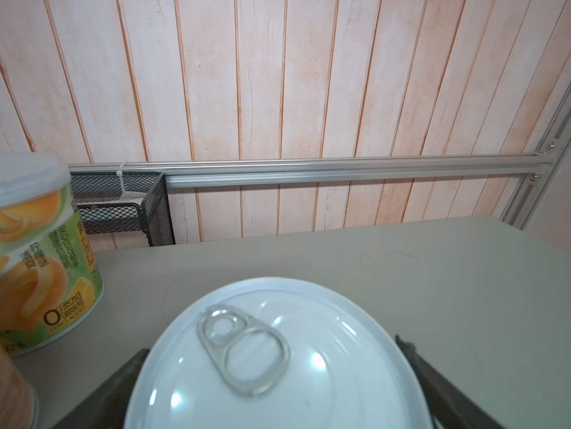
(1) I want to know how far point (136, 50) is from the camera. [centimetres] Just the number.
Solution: 30.2
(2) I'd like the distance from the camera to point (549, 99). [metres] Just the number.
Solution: 0.493
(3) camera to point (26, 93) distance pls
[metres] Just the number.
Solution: 0.284
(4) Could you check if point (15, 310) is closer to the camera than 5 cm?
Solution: Nope.
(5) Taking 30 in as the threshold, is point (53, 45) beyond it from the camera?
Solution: Nope.
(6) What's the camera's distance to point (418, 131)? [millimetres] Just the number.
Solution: 462
